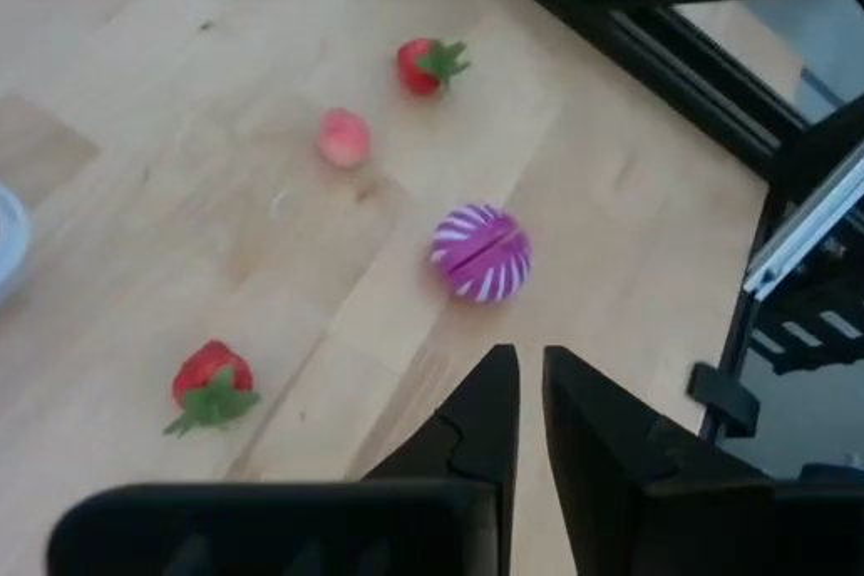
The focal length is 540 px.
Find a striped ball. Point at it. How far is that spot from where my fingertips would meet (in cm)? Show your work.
Where the fingertips would meet: at (535, 374), depth ≈ 11.0 cm
Striped ball: at (481, 252), depth ≈ 28.5 cm
Forward = object depth - fingertip depth = 28.5 - 11.0 = 17.5 cm
Right of the fingertips ≈ -1.2 cm
Down from the fingertips ≈ -3.3 cm
Total distance = √(forward² + right² + down²) = √(17.5² + (-1.2)² + (-3.3)²) = 17.8 cm
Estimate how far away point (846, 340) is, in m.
0.535
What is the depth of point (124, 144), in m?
0.272
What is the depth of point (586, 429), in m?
0.075
